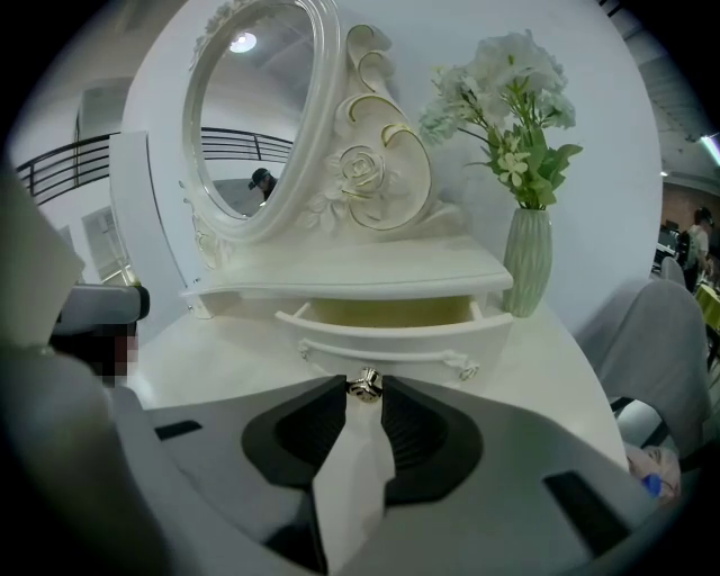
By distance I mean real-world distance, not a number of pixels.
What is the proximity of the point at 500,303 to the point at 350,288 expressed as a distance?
200 millimetres

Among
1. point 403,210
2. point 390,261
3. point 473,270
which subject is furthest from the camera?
point 403,210

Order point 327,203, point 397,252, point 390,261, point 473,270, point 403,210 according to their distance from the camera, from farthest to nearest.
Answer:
point 327,203 > point 403,210 > point 397,252 > point 390,261 > point 473,270

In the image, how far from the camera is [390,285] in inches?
4.43

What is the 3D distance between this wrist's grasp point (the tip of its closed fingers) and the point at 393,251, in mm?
129

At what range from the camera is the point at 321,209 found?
24.4cm

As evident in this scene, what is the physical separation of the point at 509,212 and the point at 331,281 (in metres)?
0.208

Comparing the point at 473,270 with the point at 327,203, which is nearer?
the point at 473,270

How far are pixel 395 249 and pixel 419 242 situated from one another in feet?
0.112

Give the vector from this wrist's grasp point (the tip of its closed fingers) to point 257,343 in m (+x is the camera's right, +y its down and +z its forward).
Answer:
(-0.159, 0.030, 0.130)

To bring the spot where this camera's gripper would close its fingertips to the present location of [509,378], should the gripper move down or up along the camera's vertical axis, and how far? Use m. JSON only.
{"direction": "down", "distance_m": 0.026}

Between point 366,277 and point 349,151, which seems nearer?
point 366,277

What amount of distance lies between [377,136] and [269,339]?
0.321 metres

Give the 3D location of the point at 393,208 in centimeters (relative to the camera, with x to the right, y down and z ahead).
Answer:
(3.9, -10.5, 20.3)

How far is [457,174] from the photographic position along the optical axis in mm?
159

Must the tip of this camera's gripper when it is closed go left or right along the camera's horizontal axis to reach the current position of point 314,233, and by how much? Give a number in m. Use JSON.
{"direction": "left", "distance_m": 0.073}

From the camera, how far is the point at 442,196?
18.0 centimetres

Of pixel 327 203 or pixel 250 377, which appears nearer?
pixel 250 377

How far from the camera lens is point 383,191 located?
0.638 ft

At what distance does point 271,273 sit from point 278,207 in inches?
4.83

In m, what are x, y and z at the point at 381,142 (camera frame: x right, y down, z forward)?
(0.024, -0.183, 0.170)

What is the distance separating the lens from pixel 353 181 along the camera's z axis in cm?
19.2

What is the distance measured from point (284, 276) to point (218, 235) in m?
0.339

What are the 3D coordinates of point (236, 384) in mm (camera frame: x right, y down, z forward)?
(-158, 117, 169)

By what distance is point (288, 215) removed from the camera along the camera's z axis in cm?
26.0

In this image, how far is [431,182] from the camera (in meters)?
0.173

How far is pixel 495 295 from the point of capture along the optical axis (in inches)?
7.87
